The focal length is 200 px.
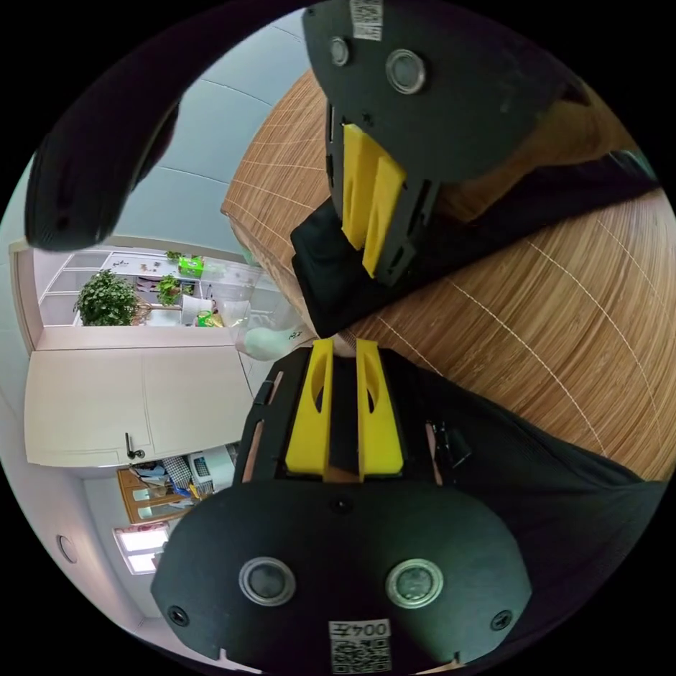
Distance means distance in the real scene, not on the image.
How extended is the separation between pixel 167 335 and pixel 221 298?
50.40 inches

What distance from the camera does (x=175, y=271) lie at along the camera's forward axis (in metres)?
3.008

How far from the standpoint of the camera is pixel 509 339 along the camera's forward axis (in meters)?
0.139

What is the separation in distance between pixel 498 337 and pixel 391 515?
0.174m

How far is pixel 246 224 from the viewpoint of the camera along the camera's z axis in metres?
0.476

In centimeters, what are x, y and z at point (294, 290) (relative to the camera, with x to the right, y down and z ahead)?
(-7.6, -8.2, 34.0)

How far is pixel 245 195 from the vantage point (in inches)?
19.84

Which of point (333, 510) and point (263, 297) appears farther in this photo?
point (263, 297)

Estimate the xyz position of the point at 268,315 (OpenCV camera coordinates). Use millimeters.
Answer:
(-608, -197, 1706)

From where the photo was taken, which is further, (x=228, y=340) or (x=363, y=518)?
(x=228, y=340)

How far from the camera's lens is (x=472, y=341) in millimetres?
162

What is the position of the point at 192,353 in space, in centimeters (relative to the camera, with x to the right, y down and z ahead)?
(-143.5, 14.1, 169.1)

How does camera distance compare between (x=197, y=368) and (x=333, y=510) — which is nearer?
(x=333, y=510)

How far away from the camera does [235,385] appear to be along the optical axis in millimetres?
1805

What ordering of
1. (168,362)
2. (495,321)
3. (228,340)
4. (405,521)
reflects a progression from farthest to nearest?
1. (228,340)
2. (168,362)
3. (495,321)
4. (405,521)

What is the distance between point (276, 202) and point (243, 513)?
19.87 inches

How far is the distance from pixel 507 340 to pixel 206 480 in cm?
221.1

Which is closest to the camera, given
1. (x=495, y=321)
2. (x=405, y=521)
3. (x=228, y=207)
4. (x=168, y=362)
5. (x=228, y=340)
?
(x=405, y=521)

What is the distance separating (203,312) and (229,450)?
1.769 m

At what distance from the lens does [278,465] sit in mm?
59

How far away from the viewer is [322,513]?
0.041 metres

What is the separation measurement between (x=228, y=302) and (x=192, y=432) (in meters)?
1.820

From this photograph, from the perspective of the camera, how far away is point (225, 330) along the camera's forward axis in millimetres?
2204
